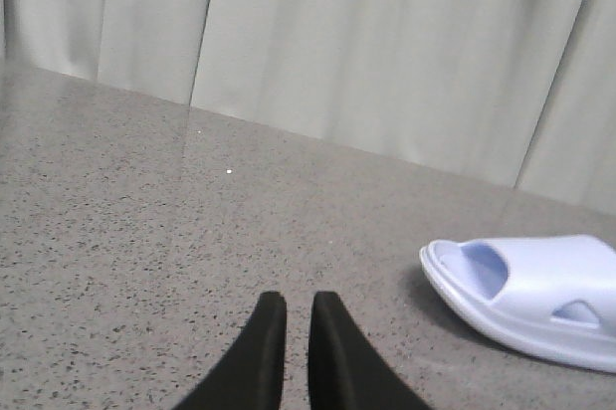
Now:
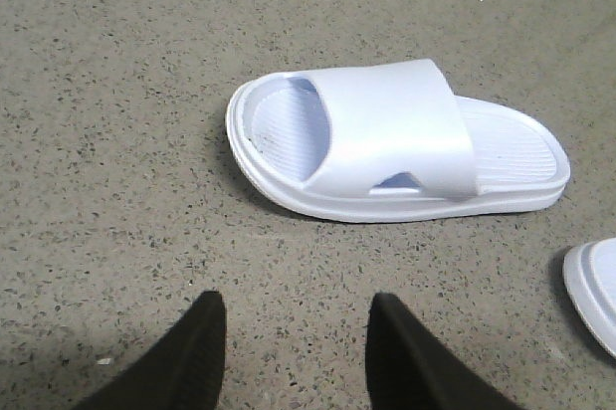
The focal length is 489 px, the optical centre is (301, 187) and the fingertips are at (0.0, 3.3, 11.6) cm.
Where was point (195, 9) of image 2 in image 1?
[381, 217]
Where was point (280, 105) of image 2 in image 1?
[456, 263]
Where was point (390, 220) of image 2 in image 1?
[574, 361]
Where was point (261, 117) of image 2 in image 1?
[446, 261]
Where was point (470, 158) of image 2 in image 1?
out of view
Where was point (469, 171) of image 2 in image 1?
out of view
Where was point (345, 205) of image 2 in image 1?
[529, 330]
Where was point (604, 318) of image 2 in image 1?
out of view
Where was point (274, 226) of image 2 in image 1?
[464, 346]
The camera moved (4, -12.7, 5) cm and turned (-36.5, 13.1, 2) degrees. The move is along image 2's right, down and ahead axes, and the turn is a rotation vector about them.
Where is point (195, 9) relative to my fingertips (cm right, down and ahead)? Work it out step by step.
Match in image 1: (381, 217)
Lens distortion: small
With the camera's turn undone = (381, 217) rotated by (36.5, -13.1, -2) degrees = (263, -132)
Disparity in y = -132 - 9 = -141 px
Pixels from centre = -132 - 187 = -319 px
Depth = (focal length * move down - pixels from centre * move ahead) / disparity = (489 * (-12.7) - (-319) * 5) / (-141) = (-6210.3 - (-1595)) / (-141) = -4615.3 / (-141) = 32.7 cm
Right of the camera = (x - centre x) * depth / focal length = (195 - 301) * 32.7 / 489 = -7.1 cm
Down from the camera = (y - centre y) * depth / focal length = (9 - 187) * 32.7 / 489 = -11.9 cm
Offset = (right, down, depth) - fingertips = (-7.1, -11.9, 32.7) - (0.0, 3.3, 11.6) = (-7.1, -15.2, 21.1) cm
If I closed now, would that point be between the fingertips? no
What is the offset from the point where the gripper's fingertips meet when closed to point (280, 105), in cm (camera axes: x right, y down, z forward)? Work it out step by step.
Match in image 1: (456, 263)
Lens distortion: small
With the camera's turn undone = (456, 263) rotated by (36.5, -13.1, -2) degrees = (343, -71)
Disparity in y = -71 - 105 = -176 px
Pixels from centre = -71 - 187 = -258 px
Depth = (focal length * move down - pixels from centre * move ahead) / disparity = (489 * (-12.7) - (-258) * 5) / (-176) = (-6210.3 - (-1290)) / (-176) = -4920.3 / (-176) = 28.0 cm
Right of the camera = (x - centre x) * depth / focal length = (280 - 301) * 28.0 / 489 = -1.2 cm
Down from the camera = (y - centre y) * depth / focal length = (105 - 187) * 28.0 / 489 = -4.7 cm
Offset = (right, down, depth) - fingertips = (-1.2, -4.7, 28.0) - (0.0, 3.3, 11.6) = (-1.2, -8.0, 16.4) cm
If I closed now, would that point be between the fingertips? no
